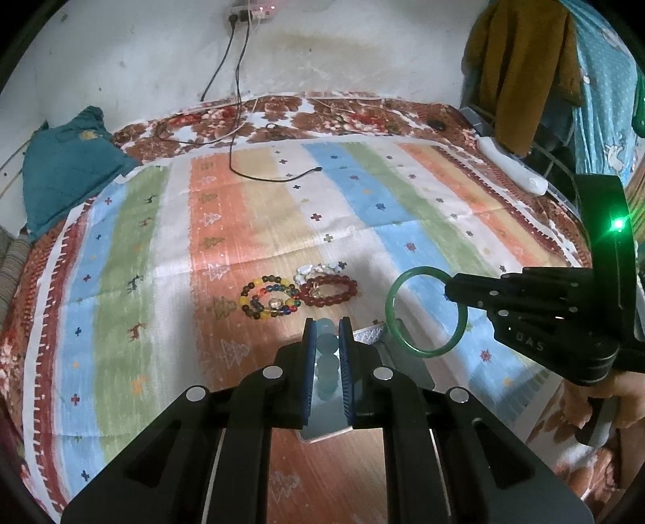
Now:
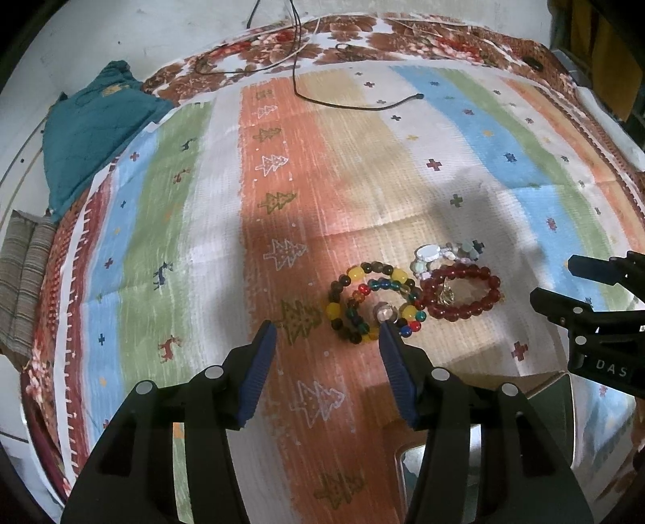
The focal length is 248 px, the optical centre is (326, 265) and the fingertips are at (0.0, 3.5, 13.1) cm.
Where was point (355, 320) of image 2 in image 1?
[256, 305]
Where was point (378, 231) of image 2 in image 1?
[274, 259]
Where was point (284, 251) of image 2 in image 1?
[215, 270]
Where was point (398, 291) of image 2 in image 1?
[284, 291]
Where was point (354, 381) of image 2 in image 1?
[256, 340]
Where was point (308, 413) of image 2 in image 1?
[227, 359]
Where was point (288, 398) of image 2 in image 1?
[215, 350]
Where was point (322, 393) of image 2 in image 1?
[236, 346]
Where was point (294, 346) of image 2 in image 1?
[219, 321]
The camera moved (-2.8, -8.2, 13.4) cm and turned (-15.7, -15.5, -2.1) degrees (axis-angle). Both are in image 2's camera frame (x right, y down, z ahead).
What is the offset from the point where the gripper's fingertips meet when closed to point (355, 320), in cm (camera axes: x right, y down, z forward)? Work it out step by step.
Same point in image 1: (256, 305)
Lens distortion: small
With the camera's turn undone = (256, 305) rotated by (15.7, 15.5, 2.1) degrees = (325, 235)
Parallax in y = 235 - 320 = -85 px
Pixels from centre = 235 - 265 = -30 px
Depth = (focal length * move down - pixels from centre * move ahead) / parallax = (248 * (-8.2) - (-30) * 13.4) / (-85) = (-2033.6 - (-402)) / (-85) = -1631.6 / (-85) = 19.2 cm
Right of the camera = (x - centre x) * depth / focal length = (355 - 326) * 19.2 / 248 = 2.2 cm
Down from the camera = (y - centre y) * depth / focal length = (320 - 265) * 19.2 / 248 = 4.3 cm
From the fingertips = (right, down, depth) - fingertips = (2.2, 4.3, 19.2) - (0.0, 3.5, 13.1) = (2.2, 0.8, 6.1) cm
If I closed now, would that point be between the fingertips? no
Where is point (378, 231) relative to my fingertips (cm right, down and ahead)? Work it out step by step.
Same point in image 1: (274, 259)
Lens distortion: small
With the camera's turn undone = (274, 259) rotated by (15.7, 15.5, 2.1) degrees = (343, 188)
Parallax in y = 188 - 231 = -43 px
Pixels from centre = 188 - 265 = -77 px
Depth = (focal length * move down - pixels from centre * move ahead) / parallax = (248 * (-8.2) - (-77) * 13.4) / (-43) = (-2033.6 - (-1031.8)) / (-43) = -1001.8 / (-43) = 23.3 cm
Right of the camera ≈ 5.0 cm
Down from the camera ≈ -3.3 cm
From the fingertips = (right, down, depth) - fingertips = (5.0, -3.3, 23.3) - (0.0, 3.5, 13.1) = (5.0, -6.8, 10.2) cm
If I closed now, would that point be between the fingertips? no
